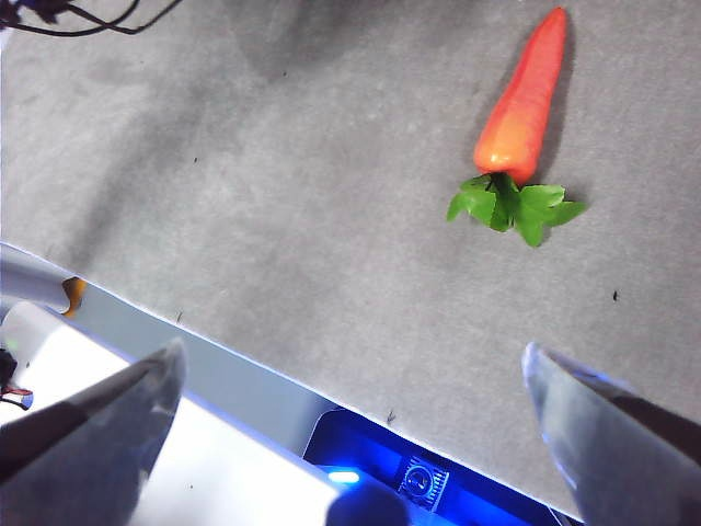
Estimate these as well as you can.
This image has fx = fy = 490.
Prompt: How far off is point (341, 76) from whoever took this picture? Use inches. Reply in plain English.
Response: 17.6 inches or so.

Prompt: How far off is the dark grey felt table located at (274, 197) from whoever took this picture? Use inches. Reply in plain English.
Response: 17.4 inches or so.

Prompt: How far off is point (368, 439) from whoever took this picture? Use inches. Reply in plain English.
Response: 38.7 inches or so.

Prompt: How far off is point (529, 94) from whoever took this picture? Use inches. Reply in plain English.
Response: 13.0 inches or so.

